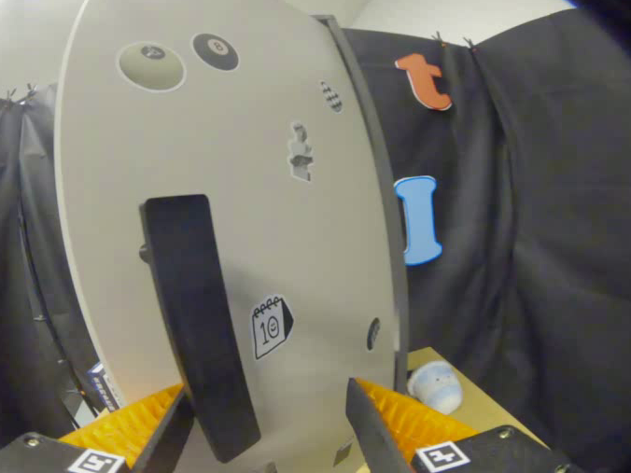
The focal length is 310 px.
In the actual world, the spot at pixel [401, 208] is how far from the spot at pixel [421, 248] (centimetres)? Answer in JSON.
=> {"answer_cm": 16.0}
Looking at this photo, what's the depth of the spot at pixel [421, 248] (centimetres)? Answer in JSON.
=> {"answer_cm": 94.7}
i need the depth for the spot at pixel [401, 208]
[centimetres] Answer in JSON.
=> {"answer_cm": 92.5}
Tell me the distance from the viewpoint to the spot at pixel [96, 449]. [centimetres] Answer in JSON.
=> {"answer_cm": 5.8}
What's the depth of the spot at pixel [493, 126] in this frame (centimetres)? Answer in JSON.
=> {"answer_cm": 93.6}
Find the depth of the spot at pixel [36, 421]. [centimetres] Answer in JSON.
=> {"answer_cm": 50.8}
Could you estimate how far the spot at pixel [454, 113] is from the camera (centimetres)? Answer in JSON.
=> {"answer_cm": 92.3}
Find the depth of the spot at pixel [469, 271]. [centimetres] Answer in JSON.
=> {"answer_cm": 97.6}
